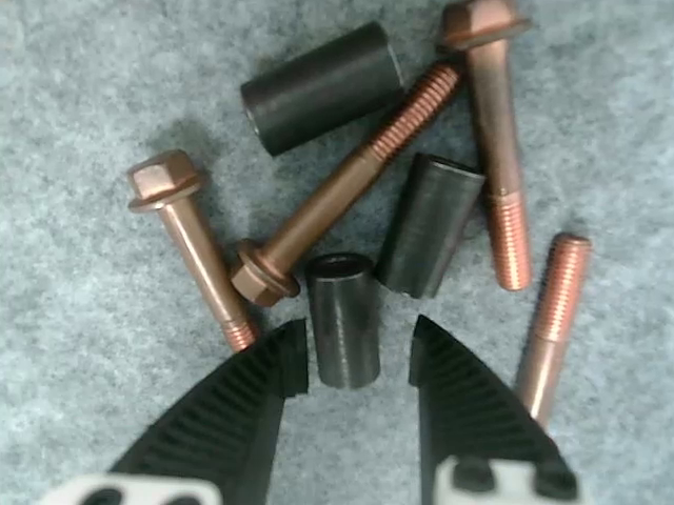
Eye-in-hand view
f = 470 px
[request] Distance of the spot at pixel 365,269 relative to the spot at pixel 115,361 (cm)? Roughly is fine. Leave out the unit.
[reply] 8
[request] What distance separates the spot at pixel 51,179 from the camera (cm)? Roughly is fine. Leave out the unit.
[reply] 12
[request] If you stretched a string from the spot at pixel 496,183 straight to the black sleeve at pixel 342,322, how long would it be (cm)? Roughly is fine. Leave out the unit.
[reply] 5
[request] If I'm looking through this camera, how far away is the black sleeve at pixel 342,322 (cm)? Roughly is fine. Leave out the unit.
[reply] 12
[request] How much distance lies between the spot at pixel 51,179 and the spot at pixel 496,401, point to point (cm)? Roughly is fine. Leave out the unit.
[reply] 12
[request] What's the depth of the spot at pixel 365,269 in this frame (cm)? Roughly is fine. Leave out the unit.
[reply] 12
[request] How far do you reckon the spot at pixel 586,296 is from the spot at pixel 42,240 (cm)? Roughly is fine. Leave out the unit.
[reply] 16
